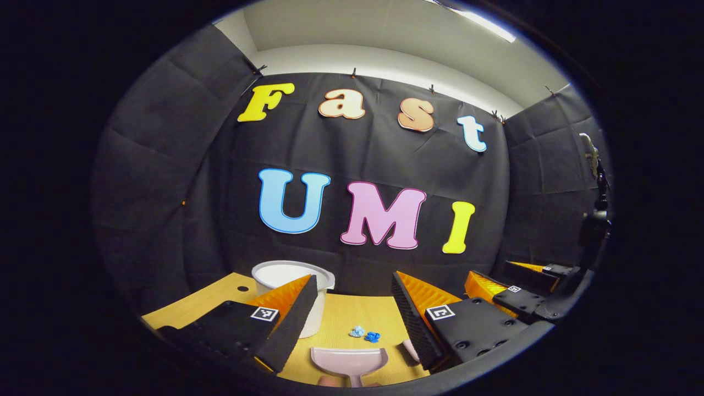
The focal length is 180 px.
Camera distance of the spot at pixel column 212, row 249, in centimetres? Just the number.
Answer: 68.2
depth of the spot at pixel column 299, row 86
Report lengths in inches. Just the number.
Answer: 29.7
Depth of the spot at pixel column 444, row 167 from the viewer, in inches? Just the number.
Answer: 27.5
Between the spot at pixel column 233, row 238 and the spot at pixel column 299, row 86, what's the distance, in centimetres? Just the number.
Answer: 97.9
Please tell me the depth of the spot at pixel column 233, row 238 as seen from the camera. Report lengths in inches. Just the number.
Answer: 27.5
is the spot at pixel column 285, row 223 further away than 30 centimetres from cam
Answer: Yes.
